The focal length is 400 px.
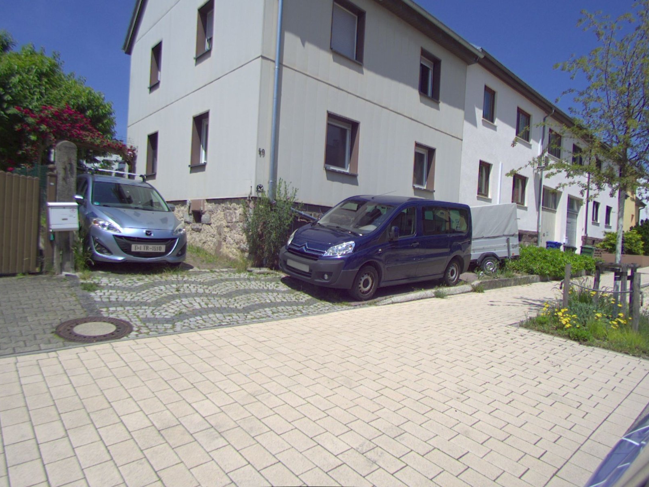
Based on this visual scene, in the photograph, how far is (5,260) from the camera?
5.63m

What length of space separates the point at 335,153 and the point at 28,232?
7.55 m

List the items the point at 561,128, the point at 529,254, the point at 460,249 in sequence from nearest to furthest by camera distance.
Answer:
the point at 561,128, the point at 460,249, the point at 529,254

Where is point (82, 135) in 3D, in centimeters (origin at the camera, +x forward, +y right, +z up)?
(1274, -785, 336)

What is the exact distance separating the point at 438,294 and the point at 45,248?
7.14 m

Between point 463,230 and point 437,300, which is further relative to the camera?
point 463,230

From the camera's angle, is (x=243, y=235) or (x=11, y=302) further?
(x=243, y=235)

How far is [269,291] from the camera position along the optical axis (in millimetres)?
6952

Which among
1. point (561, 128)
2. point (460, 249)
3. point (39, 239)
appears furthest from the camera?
point (460, 249)

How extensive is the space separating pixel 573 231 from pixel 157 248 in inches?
981

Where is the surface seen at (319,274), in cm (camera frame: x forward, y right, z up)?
(691, -9, -51)

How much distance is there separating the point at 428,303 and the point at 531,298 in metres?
2.64

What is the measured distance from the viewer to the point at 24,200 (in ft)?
18.9

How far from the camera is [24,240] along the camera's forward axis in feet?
19.0

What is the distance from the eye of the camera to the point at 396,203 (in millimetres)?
7904

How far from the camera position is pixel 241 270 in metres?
8.02

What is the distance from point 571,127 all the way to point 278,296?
5.49m

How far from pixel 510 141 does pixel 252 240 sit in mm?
13382

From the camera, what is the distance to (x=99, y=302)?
526 centimetres

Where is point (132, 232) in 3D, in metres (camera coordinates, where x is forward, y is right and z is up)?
(6.60, -3.20, 0.17)

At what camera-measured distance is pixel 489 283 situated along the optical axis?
10.1 m

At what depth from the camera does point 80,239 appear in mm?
6191

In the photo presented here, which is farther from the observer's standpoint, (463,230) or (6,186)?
(463,230)
